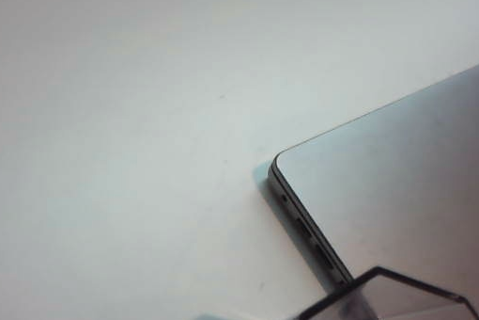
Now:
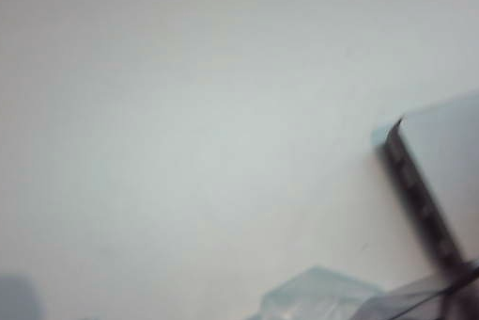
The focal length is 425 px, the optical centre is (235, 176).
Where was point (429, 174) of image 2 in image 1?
[310, 205]
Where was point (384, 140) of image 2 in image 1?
[266, 176]
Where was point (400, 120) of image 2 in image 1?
[277, 155]
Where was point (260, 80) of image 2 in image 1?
[133, 129]
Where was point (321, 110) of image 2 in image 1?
[201, 154]
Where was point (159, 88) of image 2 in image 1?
[17, 149]
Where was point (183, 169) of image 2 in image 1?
[53, 237]
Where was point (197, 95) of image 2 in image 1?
[63, 153]
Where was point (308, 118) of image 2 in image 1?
[188, 163]
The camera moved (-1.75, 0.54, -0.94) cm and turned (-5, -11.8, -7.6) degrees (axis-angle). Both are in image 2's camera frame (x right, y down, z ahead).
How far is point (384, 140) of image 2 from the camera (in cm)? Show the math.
In image 1: (266, 176)
Lens distortion: small
Without the rotation = (266, 176) rotated by (5, 11.8, 7.6) degrees = (359, 148)
Disparity in x = 359 - 384 = -25 px
Pixels from centre = 359 - 235 = 124 px
Depth = (focal length * move right - pixels from centre * move ahead) / disparity = (425 * (-1.75) - 124 * (-0.94)) / (-25) = (-743.75 - (-116.56)) / (-25) = -627.19 / (-25) = 25.1 cm
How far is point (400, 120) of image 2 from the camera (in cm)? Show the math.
In image 1: (277, 155)
Lens distortion: small
Without the rotation = (277, 155) rotated by (5, 11.8, 7.6) degrees = (374, 128)
Disparity in x = 374 - 400 = -26 px
Pixels from centre = 374 - 235 = 139 px
Depth = (focal length * move right - pixels from centre * move ahead) / disparity = (425 * (-1.75) - 139 * (-0.94)) / (-26) = (-743.75 - (-130.66)) / (-26) = -613.09 / (-26) = 23.6 cm
